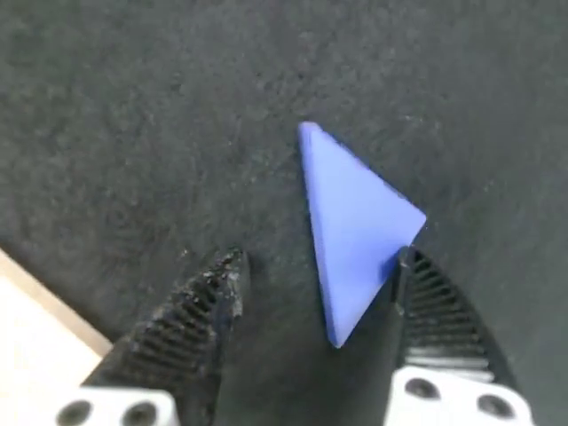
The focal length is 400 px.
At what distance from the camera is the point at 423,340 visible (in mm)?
91

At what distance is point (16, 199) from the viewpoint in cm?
10.0

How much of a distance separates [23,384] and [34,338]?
0.050 feet

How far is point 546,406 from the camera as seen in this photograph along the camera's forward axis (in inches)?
6.58

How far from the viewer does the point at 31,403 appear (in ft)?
0.362

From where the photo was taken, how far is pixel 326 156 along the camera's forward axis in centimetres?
11.4

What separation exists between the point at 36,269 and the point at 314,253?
76 millimetres

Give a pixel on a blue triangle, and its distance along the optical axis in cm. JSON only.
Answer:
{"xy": [355, 214], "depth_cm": 12.1}

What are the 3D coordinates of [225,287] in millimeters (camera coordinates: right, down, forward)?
(-14, 21, 105)

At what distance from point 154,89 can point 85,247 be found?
0.148ft

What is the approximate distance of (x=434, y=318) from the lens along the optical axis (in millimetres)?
97

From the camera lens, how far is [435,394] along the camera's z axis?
0.253 ft

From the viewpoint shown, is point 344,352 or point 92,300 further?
point 344,352

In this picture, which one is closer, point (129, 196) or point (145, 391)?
point (145, 391)

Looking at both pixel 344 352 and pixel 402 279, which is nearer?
pixel 402 279

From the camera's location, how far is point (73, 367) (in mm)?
109

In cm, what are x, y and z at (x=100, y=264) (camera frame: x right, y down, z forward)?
(-4.8, 1.6, 10.8)

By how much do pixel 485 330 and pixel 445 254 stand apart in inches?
1.83
